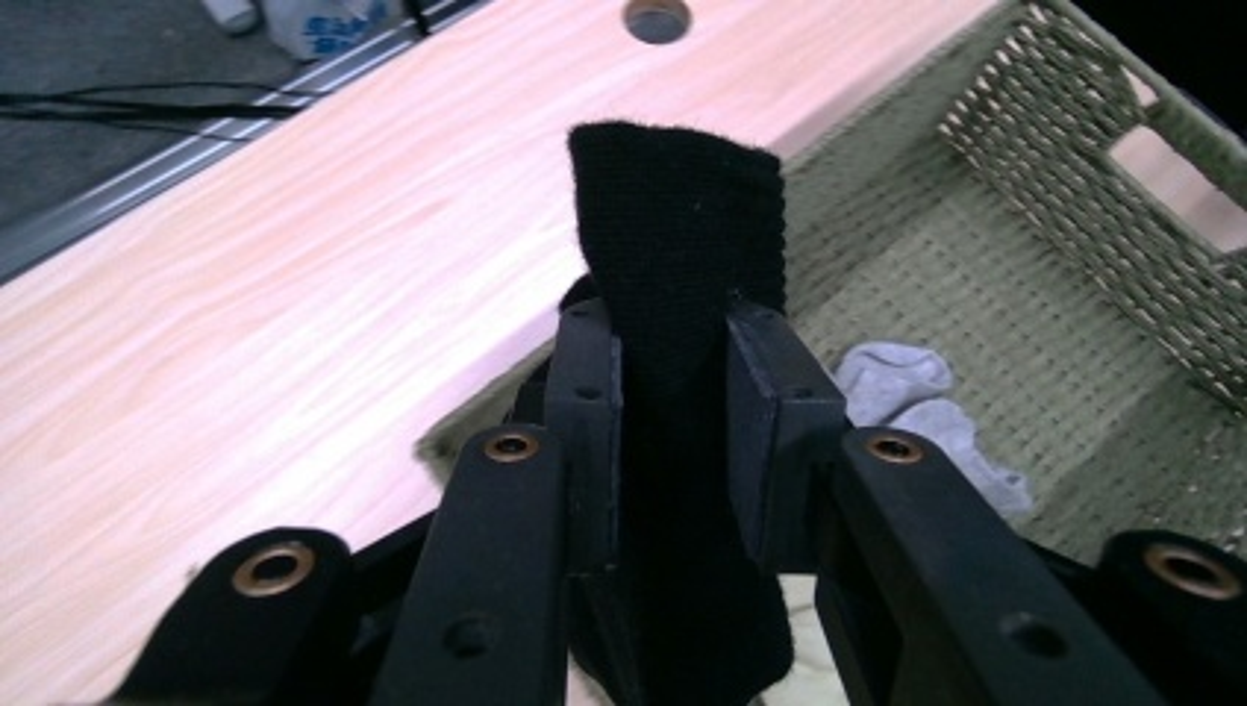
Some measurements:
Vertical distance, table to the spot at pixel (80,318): 0.0 inches
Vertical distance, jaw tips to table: 10.2 inches
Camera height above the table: 14.4 inches
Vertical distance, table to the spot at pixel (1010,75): 3.0 inches
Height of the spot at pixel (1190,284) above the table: 2.2 inches
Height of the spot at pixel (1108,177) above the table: 2.7 inches
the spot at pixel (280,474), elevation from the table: 0.0 inches
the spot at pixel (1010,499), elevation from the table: 1.7 inches
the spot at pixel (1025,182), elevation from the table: 1.2 inches
